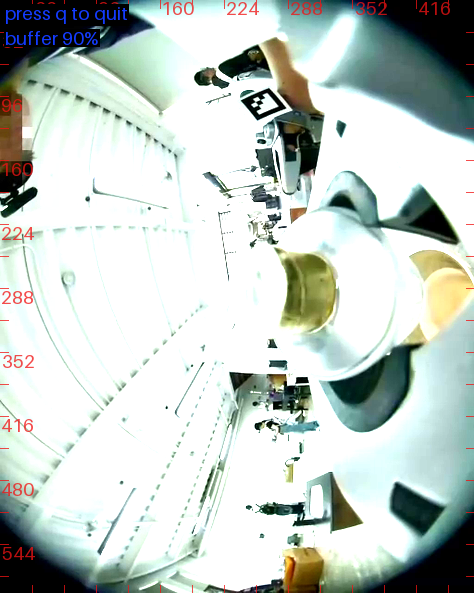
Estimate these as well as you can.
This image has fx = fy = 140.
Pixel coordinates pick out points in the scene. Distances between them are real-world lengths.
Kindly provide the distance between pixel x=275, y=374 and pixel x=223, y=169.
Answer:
around 24.6ft
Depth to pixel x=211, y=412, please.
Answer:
around 11.3ft
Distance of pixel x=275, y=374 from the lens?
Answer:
around 13.8ft
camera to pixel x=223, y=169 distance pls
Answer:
around 13.8ft
